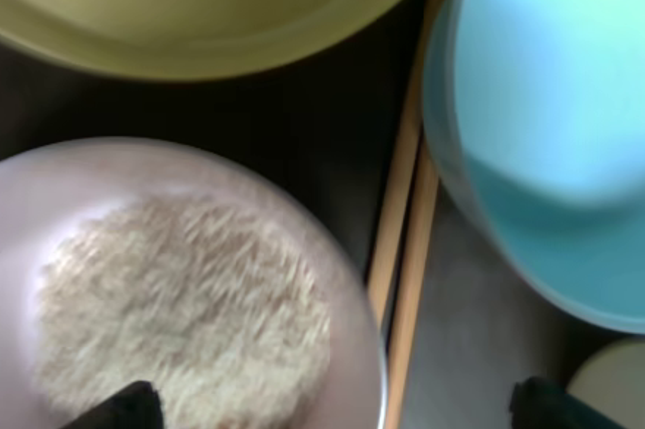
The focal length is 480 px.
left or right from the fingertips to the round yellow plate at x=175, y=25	Left
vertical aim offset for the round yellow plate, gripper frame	67 mm up
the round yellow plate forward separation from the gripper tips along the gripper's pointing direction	79 mm
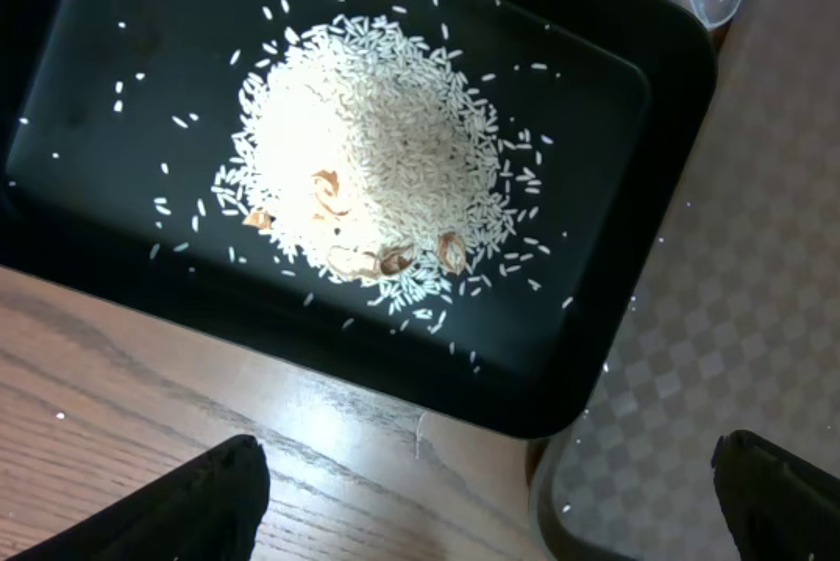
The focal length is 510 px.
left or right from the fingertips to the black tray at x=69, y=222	Left
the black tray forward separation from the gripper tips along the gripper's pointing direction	132 mm
